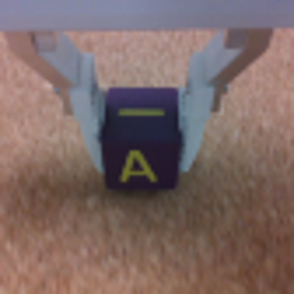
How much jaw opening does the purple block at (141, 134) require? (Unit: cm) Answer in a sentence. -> The span of the purple block at (141, 134) from edge to edge is 3.4 centimetres.
